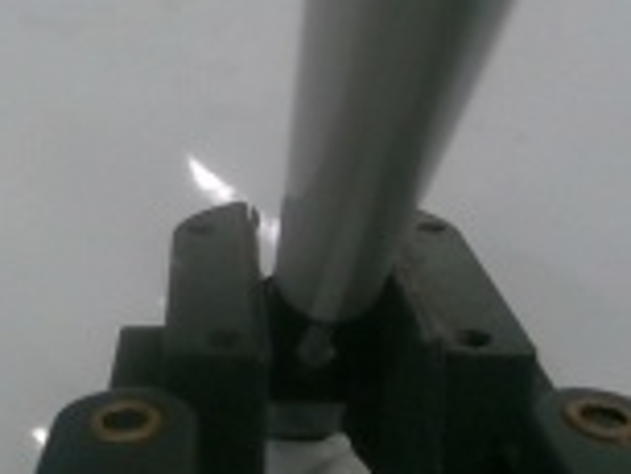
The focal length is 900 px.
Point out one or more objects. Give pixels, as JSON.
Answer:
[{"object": "marker", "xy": [410, 2]}]

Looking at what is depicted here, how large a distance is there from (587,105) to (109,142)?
0.076m

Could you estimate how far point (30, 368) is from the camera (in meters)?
0.138

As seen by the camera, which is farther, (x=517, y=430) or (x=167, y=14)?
(x=167, y=14)

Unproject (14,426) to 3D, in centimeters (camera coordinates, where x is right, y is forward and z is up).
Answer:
(-4.7, 13.5, -3.0)

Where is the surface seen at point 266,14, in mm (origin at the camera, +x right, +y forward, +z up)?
(-9, 151, 38)

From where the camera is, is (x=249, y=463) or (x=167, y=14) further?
(x=167, y=14)

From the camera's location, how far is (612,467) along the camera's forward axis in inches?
2.71

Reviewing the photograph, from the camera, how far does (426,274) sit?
91 millimetres

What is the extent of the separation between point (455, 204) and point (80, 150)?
0.206 ft

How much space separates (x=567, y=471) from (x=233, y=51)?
0.329 feet

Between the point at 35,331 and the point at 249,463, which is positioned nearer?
the point at 249,463

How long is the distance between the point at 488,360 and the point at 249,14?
9.2 cm

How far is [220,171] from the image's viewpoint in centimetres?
14.2

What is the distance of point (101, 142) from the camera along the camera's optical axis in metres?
0.149

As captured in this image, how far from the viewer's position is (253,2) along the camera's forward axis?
152 millimetres

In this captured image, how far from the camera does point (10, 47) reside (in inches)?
6.31

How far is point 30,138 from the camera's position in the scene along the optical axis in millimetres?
153
